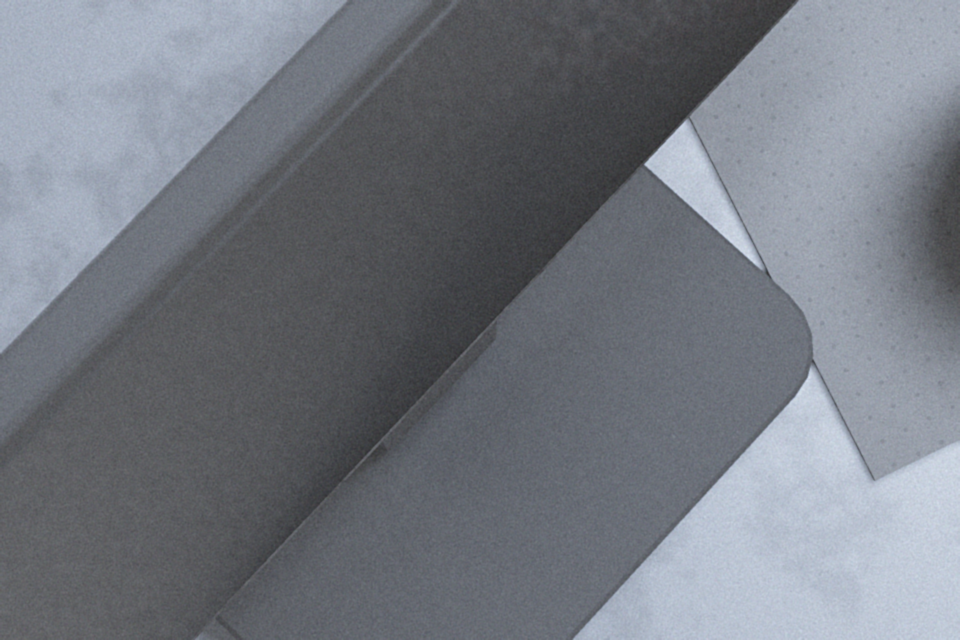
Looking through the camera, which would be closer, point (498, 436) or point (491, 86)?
point (491, 86)

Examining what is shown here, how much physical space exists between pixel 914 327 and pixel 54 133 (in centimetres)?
31.8

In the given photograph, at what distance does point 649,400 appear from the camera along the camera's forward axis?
2.314ft

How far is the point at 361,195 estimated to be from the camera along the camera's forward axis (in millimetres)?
304

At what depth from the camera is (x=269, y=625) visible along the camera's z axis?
0.693m

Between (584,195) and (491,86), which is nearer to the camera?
(491,86)

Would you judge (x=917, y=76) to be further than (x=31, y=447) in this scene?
Yes

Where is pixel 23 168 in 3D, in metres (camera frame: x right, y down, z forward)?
(-0.166, -0.055, 0.731)

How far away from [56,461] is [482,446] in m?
0.434

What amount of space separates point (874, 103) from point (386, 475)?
0.223 metres

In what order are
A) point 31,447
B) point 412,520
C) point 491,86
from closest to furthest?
point 31,447 < point 491,86 < point 412,520

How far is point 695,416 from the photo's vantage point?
27.74 inches

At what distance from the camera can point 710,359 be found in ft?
2.322

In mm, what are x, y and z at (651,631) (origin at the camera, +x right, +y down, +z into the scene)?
(60, 109, 705)

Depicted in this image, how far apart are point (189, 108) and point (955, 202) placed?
0.280 metres

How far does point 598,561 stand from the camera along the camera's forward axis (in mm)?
697

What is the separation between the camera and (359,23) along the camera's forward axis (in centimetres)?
25.4

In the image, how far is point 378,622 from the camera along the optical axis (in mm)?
693

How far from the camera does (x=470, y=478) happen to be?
70.1cm

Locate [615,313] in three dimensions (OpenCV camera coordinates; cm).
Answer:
(4.8, -0.2, 71.0)

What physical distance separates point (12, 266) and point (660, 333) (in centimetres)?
23.4

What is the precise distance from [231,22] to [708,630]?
27.9 cm

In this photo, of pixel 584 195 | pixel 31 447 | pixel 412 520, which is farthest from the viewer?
pixel 412 520
